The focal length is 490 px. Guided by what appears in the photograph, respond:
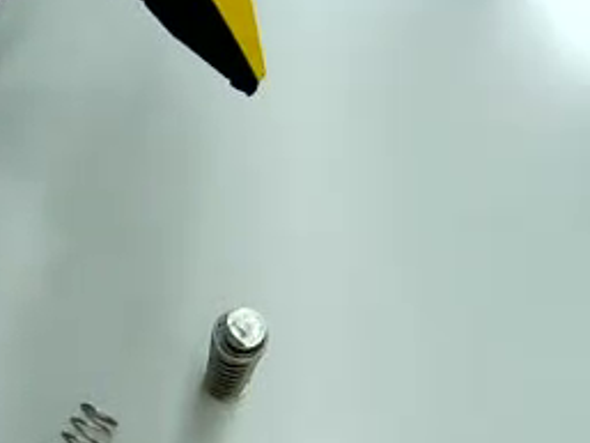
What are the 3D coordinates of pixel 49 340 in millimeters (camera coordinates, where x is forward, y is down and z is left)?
(169, 45, 96)

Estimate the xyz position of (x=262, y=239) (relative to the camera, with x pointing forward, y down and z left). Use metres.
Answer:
(0.214, 0.008, 0.014)

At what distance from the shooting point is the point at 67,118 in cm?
23.3

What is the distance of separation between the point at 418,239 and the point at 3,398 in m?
0.198

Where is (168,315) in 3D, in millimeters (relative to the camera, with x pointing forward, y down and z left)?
(185, 37, 50)

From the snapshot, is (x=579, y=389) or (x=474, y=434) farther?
(x=579, y=389)

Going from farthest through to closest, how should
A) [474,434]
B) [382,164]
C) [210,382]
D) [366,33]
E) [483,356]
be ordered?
[366,33]
[382,164]
[483,356]
[474,434]
[210,382]

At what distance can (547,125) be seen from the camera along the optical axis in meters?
0.322

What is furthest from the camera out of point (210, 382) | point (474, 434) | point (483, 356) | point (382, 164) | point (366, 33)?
point (366, 33)

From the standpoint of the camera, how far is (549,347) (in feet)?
0.724

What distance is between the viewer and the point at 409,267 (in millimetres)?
224

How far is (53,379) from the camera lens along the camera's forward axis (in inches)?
6.34

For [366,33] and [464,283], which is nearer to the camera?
[464,283]

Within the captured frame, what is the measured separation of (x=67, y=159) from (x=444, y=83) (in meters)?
0.237

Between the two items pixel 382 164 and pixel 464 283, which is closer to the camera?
pixel 464 283

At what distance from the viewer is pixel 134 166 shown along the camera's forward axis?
22.2cm

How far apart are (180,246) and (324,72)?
14.9 cm

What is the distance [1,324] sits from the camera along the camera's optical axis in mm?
168

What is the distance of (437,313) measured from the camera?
214mm

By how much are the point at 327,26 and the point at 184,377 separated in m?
0.251

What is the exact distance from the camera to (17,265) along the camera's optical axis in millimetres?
183

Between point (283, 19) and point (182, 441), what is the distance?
269 mm

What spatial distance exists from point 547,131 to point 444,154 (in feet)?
0.370
